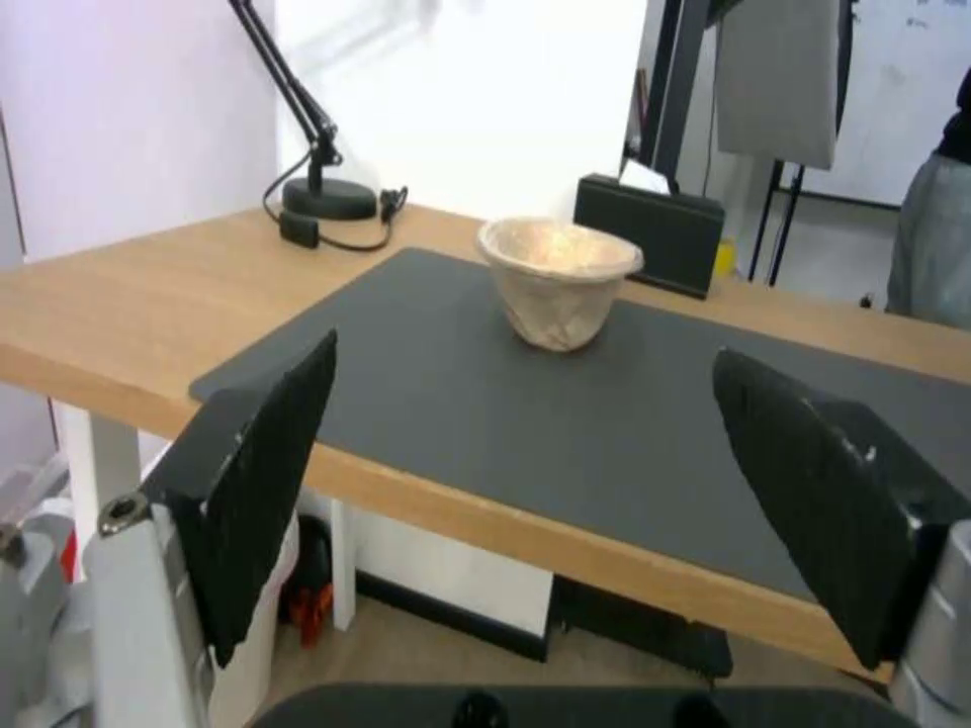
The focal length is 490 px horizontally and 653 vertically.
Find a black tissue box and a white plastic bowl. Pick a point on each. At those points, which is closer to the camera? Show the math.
Black tissue box: pixel (676, 229), depth: about 66.7 cm
White plastic bowl: pixel (551, 294), depth: about 40.0 cm
Compare the depths: 40.0 < 66.7
Closer: white plastic bowl
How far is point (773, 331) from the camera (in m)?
0.604
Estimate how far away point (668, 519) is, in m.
0.291
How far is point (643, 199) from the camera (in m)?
0.674
